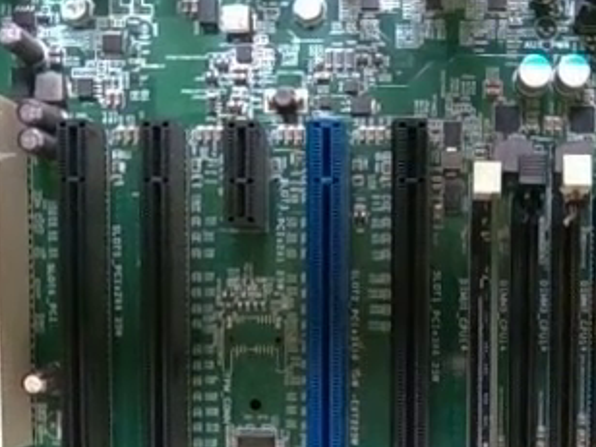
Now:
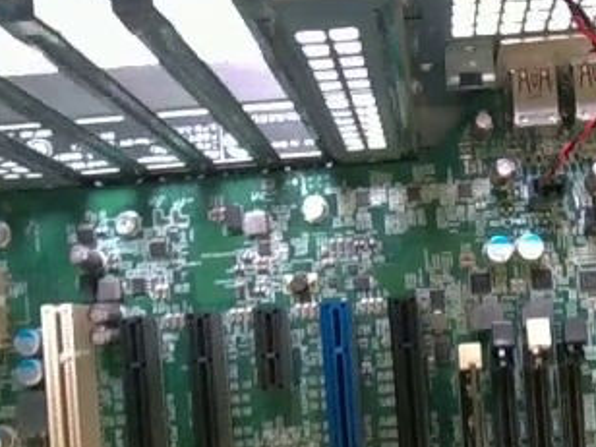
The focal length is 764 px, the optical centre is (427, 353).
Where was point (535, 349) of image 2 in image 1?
[570, 193]
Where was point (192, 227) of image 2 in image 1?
[157, 20]
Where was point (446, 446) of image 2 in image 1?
[448, 314]
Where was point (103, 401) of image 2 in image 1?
[34, 227]
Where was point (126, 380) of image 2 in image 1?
[62, 200]
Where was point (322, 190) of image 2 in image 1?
out of view
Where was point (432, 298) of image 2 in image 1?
[446, 132]
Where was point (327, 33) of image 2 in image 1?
out of view
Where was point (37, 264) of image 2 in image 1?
out of view
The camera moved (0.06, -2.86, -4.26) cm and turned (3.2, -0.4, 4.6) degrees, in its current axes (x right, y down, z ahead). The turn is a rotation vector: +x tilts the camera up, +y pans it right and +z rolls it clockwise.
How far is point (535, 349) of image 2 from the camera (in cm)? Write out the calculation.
In image 1: (570, 193)
Lens distortion: small
Corrected for the turn = (570, 193) rotated by (-3.2, 0.4, -4.6) degrees = (563, 226)
Parallax in y = 226 − 349 = -123 px
Pixels from centre = 226 − 353 = -127 px
Depth = (focal length × move down − pixels from centre × move ahead) / parallax = (764 × (-2.86) − (-127) × (-4.26)) / (-123) = (-2185.04 − 541.02) / (-123) = -2726.06 / (-123) = 22.2 cm
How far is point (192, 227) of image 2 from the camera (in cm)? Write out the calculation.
In image 1: (157, 20)
Lens distortion: small
Corrected for the turn = (157, 20) rotated by (-3.2, 0.4, -4.6) degrees = (145, 92)
Parallax in y = 92 − 227 = -135 px
Pixels from centre = 92 − 353 = -261 px
Depth = (focal length × move down − pixels from centre × move ahead) / parallax = (764 × (-2.86) − (-261) × (-4.26)) / (-135) = (-2185.04 − 1111.86) / (-135) = -3296.9 / (-135) = 24.4 cm
